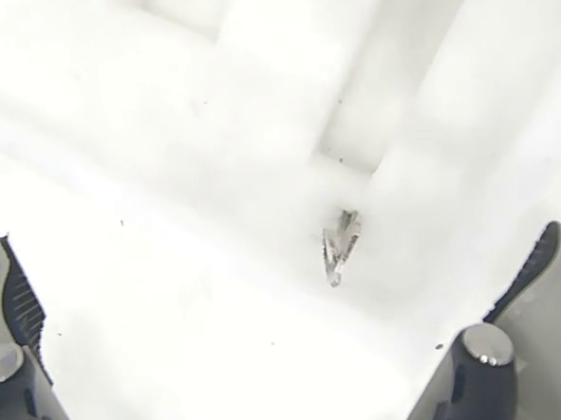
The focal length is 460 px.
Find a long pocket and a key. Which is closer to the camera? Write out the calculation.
Long pocket: pixel (417, 14), depth ≈ 14.0 cm
Key: pixel (340, 243), depth ≈ 17.2 cm
Compare the depths: 14.0 < 17.2
Closer to the camera: long pocket
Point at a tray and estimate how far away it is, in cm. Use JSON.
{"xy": [46, 109], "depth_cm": 19.7}
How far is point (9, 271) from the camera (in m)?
0.11
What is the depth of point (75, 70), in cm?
18.7
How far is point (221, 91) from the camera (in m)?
0.17
